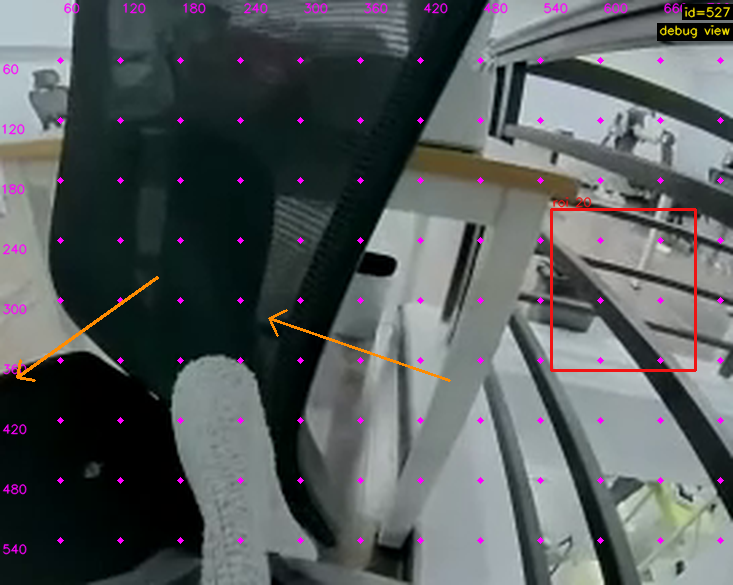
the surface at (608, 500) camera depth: 455 mm
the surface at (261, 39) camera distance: 251 mm
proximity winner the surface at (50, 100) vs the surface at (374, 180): the surface at (374, 180)
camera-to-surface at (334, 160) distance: 234 mm
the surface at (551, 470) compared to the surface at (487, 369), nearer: the surface at (487, 369)
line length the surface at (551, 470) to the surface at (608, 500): 641 mm
